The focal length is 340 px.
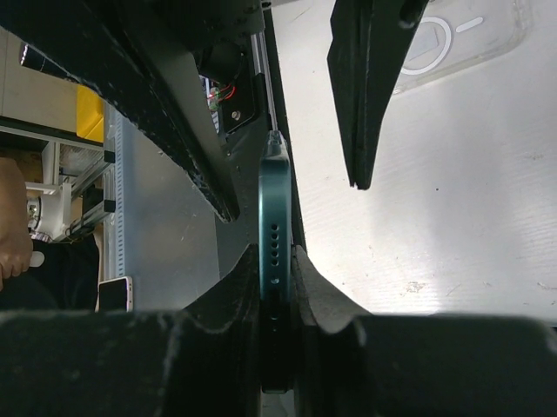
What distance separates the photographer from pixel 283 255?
0.086m

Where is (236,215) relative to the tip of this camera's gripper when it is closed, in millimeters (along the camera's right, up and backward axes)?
(-18, 16, -5)

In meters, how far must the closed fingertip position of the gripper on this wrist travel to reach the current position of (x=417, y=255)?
0.199

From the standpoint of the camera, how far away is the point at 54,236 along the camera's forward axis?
93.6cm

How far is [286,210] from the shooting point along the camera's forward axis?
0.278 feet

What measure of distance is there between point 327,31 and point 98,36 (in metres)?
0.370

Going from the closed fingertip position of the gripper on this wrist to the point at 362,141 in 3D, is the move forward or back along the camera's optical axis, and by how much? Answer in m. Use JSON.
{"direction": "back", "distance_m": 0.018}

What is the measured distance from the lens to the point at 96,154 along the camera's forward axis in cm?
275.6

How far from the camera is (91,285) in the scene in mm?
923

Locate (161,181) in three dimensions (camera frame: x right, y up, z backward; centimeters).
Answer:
(-22.5, 5.7, -64.2)

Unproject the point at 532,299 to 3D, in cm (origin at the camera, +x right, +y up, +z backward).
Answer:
(18.4, -6.4, -24.4)

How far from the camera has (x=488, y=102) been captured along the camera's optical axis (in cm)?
27.5

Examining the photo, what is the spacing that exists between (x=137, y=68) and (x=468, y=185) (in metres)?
0.271

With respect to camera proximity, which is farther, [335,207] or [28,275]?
[28,275]

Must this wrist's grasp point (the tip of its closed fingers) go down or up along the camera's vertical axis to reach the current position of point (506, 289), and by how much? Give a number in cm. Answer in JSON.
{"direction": "down", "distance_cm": 4.2}

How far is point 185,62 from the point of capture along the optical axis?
0.431ft

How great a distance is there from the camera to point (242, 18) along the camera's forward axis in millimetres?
134

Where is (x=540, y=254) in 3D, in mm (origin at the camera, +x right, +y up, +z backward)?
(189, -32, -243)

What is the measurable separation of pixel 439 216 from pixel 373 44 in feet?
0.747

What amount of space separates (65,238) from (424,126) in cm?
97.5

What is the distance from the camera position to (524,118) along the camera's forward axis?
25.7cm

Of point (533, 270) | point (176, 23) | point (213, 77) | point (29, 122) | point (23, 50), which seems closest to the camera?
point (176, 23)

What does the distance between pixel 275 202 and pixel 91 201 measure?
95.4 centimetres

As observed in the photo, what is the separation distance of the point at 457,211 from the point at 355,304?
0.788 ft

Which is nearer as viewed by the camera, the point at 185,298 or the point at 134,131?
the point at 185,298

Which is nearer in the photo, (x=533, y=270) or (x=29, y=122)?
(x=533, y=270)

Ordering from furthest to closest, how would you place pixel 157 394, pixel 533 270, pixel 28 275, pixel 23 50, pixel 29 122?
pixel 29 122 → pixel 28 275 → pixel 23 50 → pixel 533 270 → pixel 157 394
